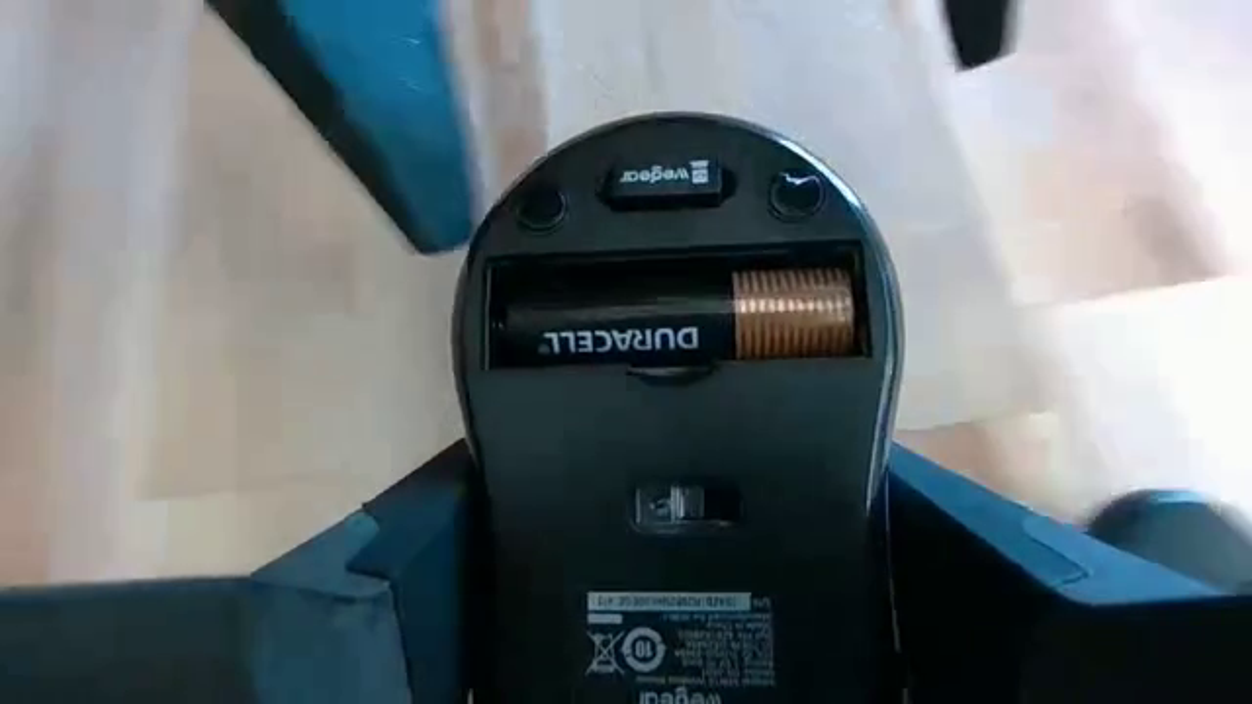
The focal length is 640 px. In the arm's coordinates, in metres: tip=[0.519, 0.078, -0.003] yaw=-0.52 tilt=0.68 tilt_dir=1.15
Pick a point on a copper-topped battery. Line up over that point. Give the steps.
Copper-topped battery: at (793, 302)
Going straight down, the gripper lands at: (687, 461)
Error right in the image ≈ 0.014 m
Error up in the image ≈ 0.017 m
Image right, in the arm's axes = (cos(yaw), sin(yaw)) = (cos(-0.52), sin(-0.52)) = (0.868, -0.497)
Image up, in the arm's axes = (-sin(yaw), cos(yaw)) = (0.497, 0.868)
Move = error right × image right + error up × image up = 0.014 × (0.868, -0.497) + 0.017 × (0.497, 0.868) = (0.021, 0.008) m
Goal = tip + move = (0.519, 0.078) + (0.021, 0.008) = (0.540, 0.086) m
Length of the move = √(0.021² + 0.008²) = 0.022 m
Lined up already (within 0.02 m)? 0.022 ≥ 0.02, so no
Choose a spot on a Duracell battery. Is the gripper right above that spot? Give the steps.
Duracell battery: at (650, 315)
Going straight down, the gripper lands at: (687, 461)
Error right in the image ≈ -0.004 m
Error up in the image ≈ 0.016 m
Image right, in the arm's axes = (cos(yaw), sin(yaw)) = (cos(-0.52), sin(-0.52)) = (0.868, -0.497)
Image up, in the arm's axes = (-sin(yaw), cos(yaw)) = (0.497, 0.868)
Move = error right × image right + error up × image up = -0.004 × (0.868, -0.497) + 0.016 × (0.497, 0.868) = (0.004, 0.016) m
Goal = tip + move = (0.519, 0.078) + (0.004, 0.016) = (0.523, 0.094) m
Length of the move = √(0.004² + 0.016²) = 0.016 m
Lined up (within 0.02 m)? 0.016 < 0.02, so yes
